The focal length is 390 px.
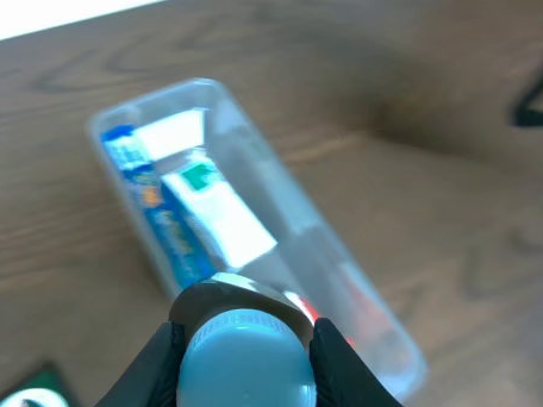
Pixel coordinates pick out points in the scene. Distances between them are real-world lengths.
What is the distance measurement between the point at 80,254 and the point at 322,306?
0.245 meters

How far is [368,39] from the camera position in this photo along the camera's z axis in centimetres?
59.8

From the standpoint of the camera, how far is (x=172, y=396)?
78mm

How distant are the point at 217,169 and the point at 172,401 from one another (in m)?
0.340

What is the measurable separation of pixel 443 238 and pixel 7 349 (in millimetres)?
452

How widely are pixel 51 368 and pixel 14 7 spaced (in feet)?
1.463

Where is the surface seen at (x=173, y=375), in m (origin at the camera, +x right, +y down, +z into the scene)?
(-0.020, 0.036, 0.079)

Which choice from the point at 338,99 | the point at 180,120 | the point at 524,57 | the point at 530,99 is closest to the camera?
the point at 530,99

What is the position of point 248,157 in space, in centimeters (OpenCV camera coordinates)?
(-2.8, -5.4, 45.8)

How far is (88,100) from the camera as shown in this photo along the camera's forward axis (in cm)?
45.7

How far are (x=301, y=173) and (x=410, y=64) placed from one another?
26.8 cm

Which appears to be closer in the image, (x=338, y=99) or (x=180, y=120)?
(x=180, y=120)

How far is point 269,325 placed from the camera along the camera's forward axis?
81mm

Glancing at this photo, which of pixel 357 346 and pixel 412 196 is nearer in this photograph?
pixel 357 346

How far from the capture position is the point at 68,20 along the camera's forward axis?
513 millimetres

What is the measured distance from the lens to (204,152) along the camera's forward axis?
422mm

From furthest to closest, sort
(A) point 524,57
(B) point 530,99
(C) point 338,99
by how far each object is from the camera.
(A) point 524,57, (C) point 338,99, (B) point 530,99

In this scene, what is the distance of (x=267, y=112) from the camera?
49.6 cm

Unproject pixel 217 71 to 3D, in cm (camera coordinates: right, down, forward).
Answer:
(-7.3, -17.7, 51.4)

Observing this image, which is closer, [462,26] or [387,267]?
[387,267]

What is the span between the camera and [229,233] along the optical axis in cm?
37.4

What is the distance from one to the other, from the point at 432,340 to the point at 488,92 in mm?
385

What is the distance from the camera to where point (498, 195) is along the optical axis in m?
0.497
